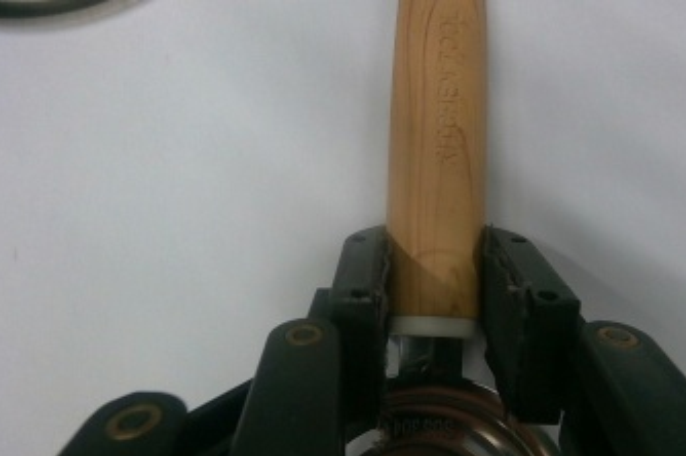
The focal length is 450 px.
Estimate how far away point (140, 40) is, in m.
0.13
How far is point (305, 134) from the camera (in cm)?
12.2
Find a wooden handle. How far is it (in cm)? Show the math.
Position in the image: (440, 58)
Edges: (391, 156), (484, 159)
Apparent span = sqrt((484 - 391)^2 + (159 - 156)^2) = 93 px
Actual span: about 1.9 cm
Distance from the camera = focal length * actual span / apparent span = 450 * 1.9 / 93 = 9.2 cm
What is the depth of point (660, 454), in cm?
4.6
